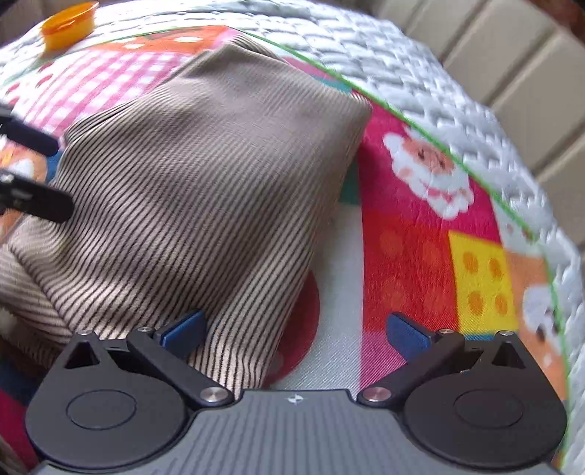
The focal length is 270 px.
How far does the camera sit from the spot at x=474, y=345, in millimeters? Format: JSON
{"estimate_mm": 72}

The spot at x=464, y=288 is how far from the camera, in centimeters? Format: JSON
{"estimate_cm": 21.0}

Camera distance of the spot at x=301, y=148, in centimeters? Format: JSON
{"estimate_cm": 17.8}

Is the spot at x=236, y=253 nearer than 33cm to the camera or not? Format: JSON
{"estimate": true}

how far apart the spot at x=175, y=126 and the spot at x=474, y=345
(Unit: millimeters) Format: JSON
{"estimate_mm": 194}

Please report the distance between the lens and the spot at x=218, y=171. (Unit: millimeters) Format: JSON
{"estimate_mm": 153}

